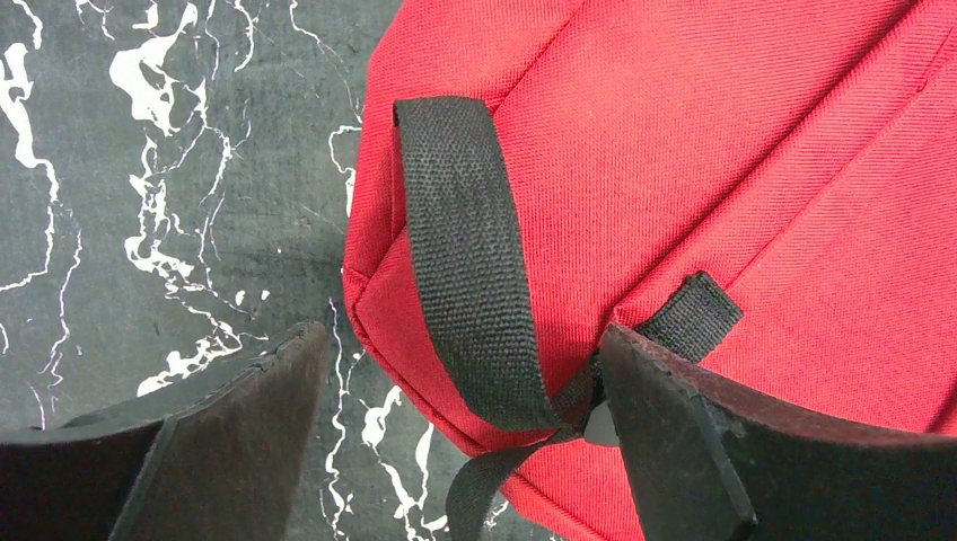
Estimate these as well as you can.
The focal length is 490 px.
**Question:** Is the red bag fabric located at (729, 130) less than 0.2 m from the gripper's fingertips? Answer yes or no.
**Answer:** Yes.

